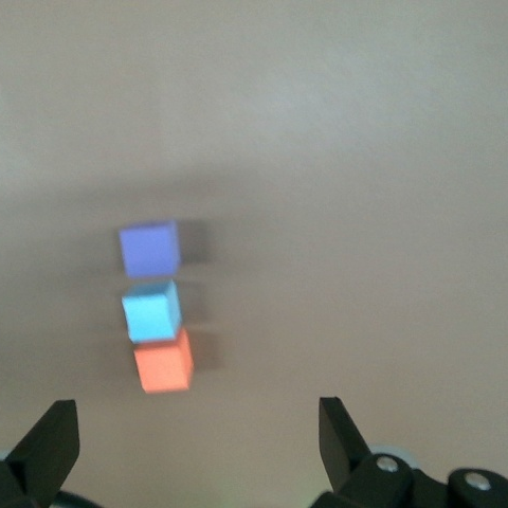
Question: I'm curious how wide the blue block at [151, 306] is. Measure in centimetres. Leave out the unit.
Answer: 7.5

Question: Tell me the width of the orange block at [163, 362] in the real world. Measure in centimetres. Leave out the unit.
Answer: 7.5

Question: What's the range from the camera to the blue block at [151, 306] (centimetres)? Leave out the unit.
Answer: 53.5

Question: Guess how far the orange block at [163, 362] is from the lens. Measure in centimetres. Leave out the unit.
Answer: 56.2

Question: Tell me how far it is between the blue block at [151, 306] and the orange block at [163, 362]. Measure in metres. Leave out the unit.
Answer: 0.086

